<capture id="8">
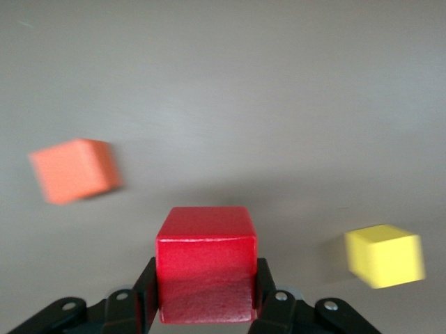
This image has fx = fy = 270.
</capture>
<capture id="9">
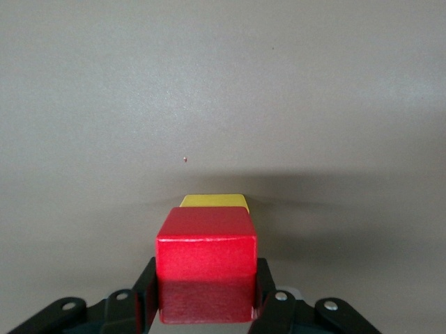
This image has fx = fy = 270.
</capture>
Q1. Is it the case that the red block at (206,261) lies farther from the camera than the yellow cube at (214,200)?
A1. No

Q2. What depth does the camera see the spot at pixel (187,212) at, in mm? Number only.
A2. 165

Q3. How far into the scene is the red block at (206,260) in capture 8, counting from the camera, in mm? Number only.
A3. 130

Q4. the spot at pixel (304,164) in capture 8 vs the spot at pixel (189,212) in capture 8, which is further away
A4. spot at pixel (304,164) in capture 8

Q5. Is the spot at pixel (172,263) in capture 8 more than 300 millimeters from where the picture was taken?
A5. No

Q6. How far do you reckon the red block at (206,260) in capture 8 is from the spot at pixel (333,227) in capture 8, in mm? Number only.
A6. 233

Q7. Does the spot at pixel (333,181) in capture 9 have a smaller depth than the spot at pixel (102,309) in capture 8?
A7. No

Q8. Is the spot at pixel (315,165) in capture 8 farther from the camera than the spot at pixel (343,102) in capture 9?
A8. Yes

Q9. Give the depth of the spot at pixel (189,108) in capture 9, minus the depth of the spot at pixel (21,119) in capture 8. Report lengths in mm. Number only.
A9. -65

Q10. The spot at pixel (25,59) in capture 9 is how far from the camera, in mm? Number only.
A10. 213

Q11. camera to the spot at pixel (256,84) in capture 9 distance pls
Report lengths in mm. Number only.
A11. 217

